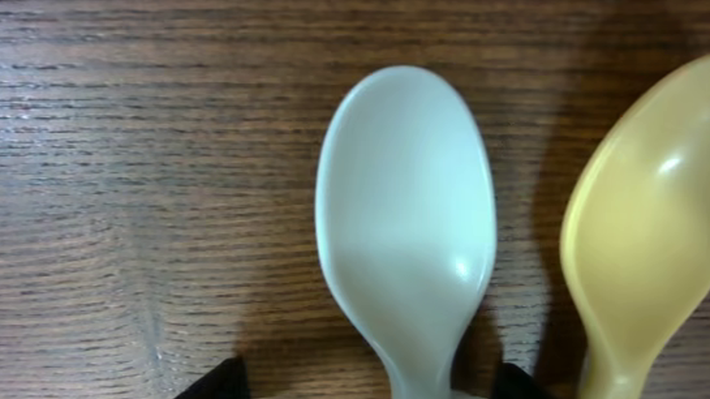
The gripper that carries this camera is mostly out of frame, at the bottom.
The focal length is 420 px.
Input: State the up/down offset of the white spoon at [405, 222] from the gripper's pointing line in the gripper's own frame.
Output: up by 3.8 centimeters
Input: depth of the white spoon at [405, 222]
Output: about 8.0 centimeters
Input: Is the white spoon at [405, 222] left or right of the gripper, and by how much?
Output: right by 0.7 centimeters
